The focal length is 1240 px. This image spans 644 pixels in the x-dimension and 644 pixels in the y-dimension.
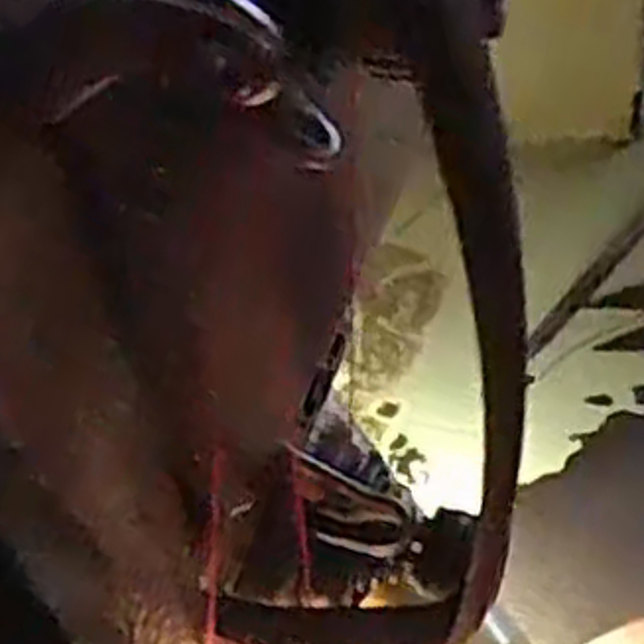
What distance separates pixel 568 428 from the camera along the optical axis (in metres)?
0.329

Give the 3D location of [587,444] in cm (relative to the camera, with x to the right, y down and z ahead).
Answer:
(7.1, 3.3, 32.6)

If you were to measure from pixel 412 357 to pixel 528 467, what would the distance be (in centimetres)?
5.0

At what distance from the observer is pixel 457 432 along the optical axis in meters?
0.333

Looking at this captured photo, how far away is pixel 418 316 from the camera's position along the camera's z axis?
0.364m

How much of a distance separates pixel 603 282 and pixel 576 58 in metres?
0.081

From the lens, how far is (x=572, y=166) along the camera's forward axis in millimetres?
392

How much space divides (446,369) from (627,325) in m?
0.053

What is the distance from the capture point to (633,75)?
397mm

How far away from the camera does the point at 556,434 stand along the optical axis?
32.8 cm

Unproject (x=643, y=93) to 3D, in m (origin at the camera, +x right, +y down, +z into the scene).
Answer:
(0.102, -0.073, 0.393)

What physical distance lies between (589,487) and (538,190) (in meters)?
0.112

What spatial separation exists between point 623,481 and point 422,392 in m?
0.062

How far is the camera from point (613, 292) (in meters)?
0.358

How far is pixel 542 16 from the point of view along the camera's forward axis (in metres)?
0.391

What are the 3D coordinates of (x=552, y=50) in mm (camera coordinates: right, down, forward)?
(74, -86, 399)

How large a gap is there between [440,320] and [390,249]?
3.1 cm

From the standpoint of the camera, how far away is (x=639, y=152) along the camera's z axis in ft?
1.292
